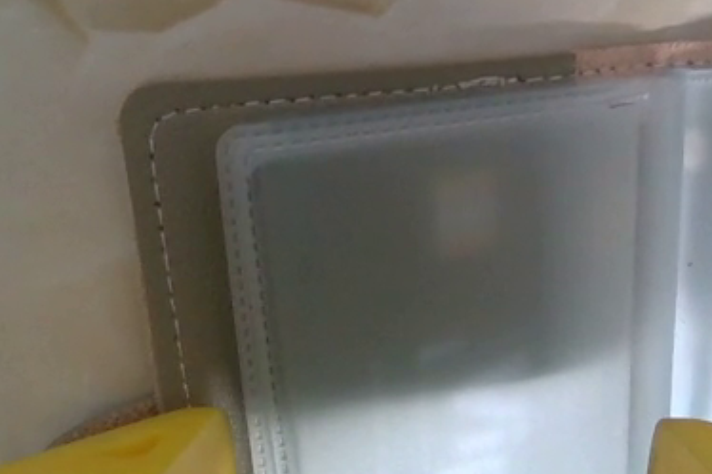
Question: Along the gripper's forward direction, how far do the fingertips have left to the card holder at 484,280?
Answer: 18 millimeters.

